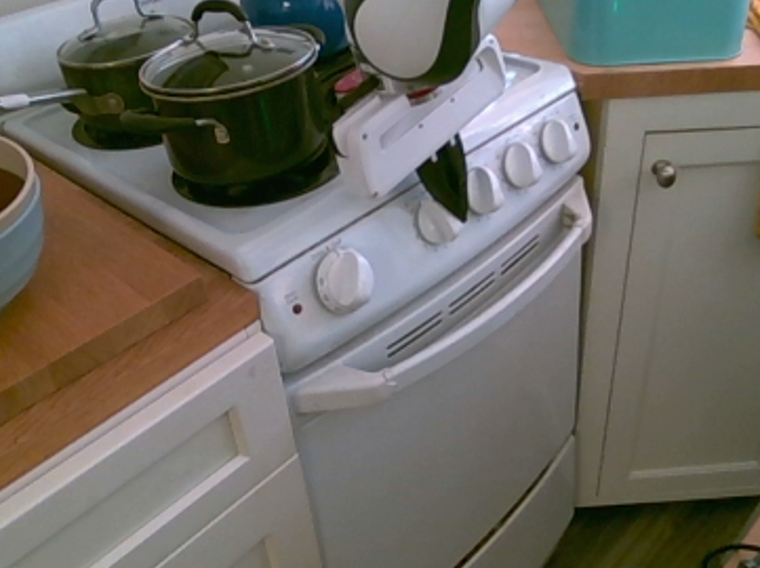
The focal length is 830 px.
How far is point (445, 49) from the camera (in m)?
0.557
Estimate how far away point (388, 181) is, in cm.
74.5
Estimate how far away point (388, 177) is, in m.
0.744
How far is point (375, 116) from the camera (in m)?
0.713
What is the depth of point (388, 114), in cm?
72.1
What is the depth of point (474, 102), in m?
0.792
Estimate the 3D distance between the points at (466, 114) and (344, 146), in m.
0.138
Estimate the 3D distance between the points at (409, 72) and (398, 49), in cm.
2.0
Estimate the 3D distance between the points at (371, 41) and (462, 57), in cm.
6.3
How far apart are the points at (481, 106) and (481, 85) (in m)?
0.021
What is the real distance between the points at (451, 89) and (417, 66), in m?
0.204
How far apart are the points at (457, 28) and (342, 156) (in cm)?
21.2
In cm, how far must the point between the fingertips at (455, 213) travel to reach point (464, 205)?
1.7
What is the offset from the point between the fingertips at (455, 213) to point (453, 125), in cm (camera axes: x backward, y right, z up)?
6.9, -0.7, 8.1
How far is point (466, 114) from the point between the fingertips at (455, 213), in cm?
11.0
